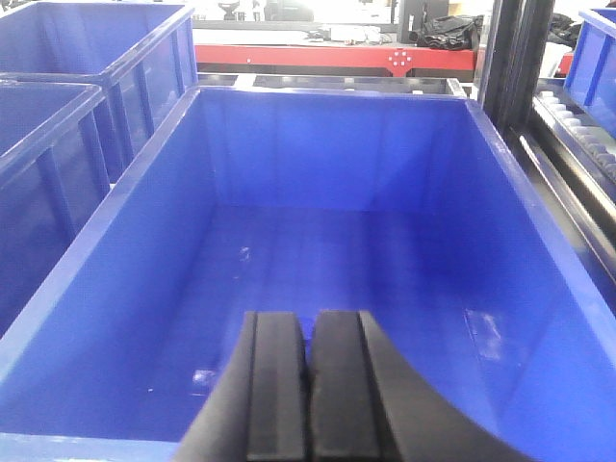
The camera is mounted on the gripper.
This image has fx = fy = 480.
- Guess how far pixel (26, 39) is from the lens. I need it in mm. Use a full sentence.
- Pixel (26, 39) appears at a camera distance of 935 millimeters.
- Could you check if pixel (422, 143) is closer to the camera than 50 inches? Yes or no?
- yes
